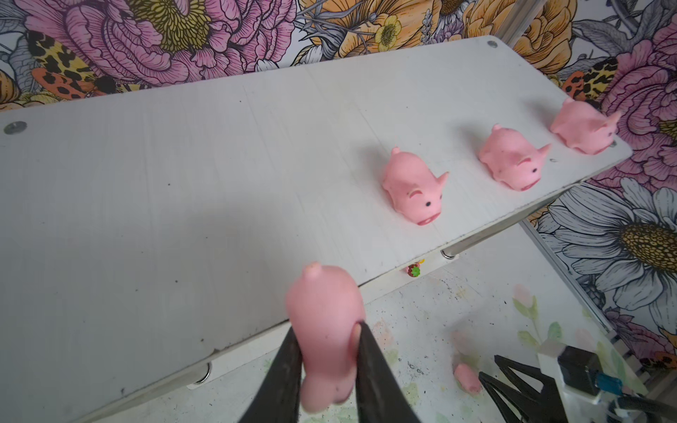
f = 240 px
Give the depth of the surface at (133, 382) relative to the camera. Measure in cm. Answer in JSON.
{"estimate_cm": 10.6}
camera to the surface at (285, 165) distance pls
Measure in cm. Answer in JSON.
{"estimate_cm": 17.4}
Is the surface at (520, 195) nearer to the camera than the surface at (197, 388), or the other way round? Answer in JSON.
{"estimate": "surface at (520, 195)"}
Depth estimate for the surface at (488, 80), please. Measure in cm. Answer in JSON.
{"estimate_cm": 25.7}
